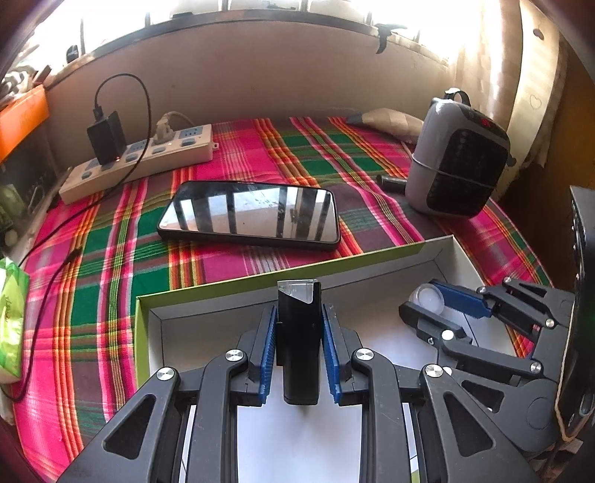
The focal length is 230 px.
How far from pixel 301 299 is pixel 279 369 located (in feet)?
0.180

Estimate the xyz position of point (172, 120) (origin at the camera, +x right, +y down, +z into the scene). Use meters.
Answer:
(-0.186, -0.196, 0.262)

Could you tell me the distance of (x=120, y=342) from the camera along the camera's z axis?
122 mm

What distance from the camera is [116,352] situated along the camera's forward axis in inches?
4.60

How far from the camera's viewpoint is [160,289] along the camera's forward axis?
0.152m

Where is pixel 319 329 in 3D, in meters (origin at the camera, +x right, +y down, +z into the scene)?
(0.011, 0.037, 0.106)

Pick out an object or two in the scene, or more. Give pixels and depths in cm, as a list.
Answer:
- jar [428, 297]: 14.7 cm
- black phone [248, 213]: 19.4 cm
- shallow green box [237, 288]: 13.4 cm
- power strip [141, 159]: 22.4 cm

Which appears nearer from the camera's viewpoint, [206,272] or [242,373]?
[242,373]

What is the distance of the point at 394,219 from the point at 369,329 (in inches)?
5.01

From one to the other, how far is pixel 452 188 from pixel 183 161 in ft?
1.020

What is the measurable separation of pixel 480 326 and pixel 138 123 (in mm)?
558

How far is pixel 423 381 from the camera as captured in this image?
61 mm

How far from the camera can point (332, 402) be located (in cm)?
11.7

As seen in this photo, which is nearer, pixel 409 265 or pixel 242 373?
pixel 242 373

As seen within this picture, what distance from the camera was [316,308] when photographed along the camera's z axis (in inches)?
4.19

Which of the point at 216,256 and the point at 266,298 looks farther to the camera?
the point at 216,256

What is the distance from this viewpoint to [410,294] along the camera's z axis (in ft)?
0.546

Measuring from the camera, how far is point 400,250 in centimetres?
15.5
